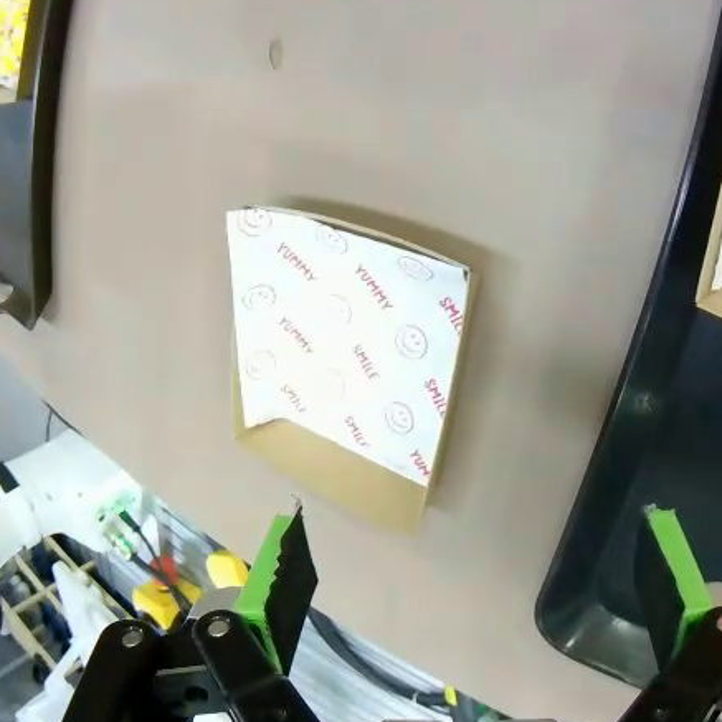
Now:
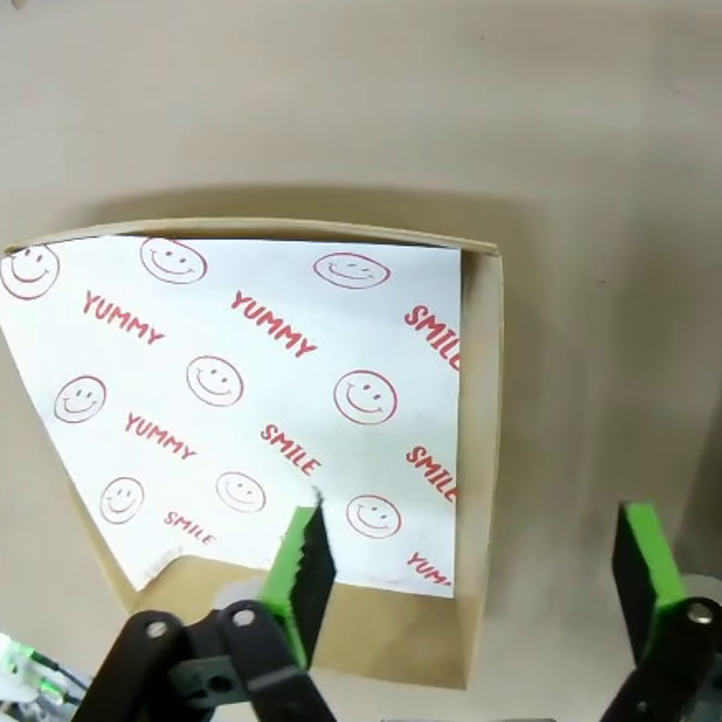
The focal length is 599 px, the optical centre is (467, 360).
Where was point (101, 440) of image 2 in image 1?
[262, 324]
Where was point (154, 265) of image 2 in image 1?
[321, 239]
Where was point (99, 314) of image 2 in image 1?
[285, 256]
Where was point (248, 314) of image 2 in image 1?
[363, 278]
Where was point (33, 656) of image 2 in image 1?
[122, 514]
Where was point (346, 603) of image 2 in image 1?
[366, 473]
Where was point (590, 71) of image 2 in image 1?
[555, 192]
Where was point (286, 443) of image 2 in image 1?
[364, 358]
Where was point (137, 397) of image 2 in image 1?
[292, 307]
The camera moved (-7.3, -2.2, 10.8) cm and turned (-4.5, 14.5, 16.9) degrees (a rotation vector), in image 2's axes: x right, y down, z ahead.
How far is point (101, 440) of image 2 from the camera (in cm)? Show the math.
Match in image 1: (262, 324)
Lens distortion: too large to triangulate
Estimated depth ≈ 15.7 cm
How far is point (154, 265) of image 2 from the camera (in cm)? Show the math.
Match in image 1: (321, 239)
Lens distortion: too large to triangulate
Estimated depth ≈ 13.0 cm
